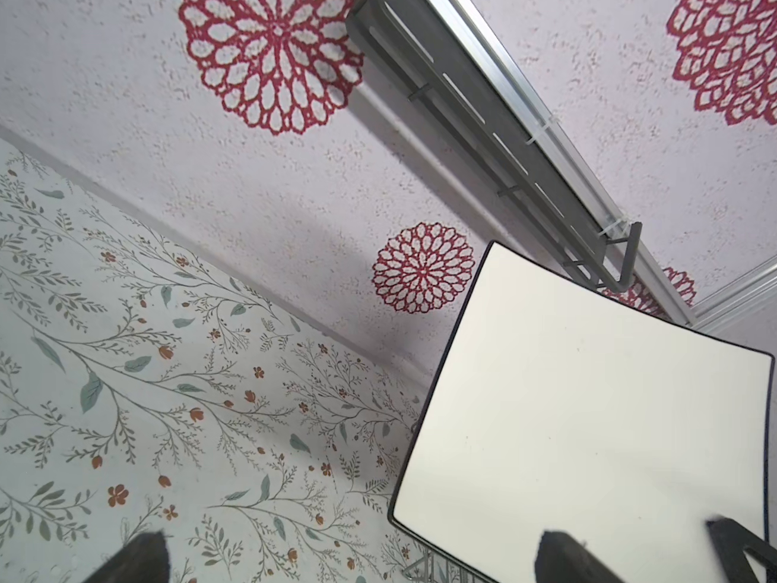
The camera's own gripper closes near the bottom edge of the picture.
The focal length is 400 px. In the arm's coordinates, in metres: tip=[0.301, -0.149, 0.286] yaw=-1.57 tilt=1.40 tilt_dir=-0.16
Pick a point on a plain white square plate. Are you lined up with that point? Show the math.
Plain white square plate: pixel (594, 422)
Going straight down, the gripper lands: below the picture
Error right in the picture ≈ 0.199 m
Error up in the picture ≈ 0.122 m
Picture right, in the arm's axes = (cos(yaw), sin(yaw)) = (cos(-1.57), sin(-1.57)) = (0.001, -1.000)
Picture up, in the arm's axes = (-sin(yaw), cos(yaw)) = (1.000, 0.001)
Move = error right · picture right + error up · picture up = 0.199 · (0.001, -1.000) + 0.122 · (1.000, 0.001) = (0.122, -0.199) m
Target = tip + move = (0.301, -0.149) + (0.122, -0.199) = (0.423, -0.348) m
Length of the move = √(0.122² + (-0.199)²) = 0.233 m
Lined up (within 0.02 m)? 0.233 ≥ 0.02, so no
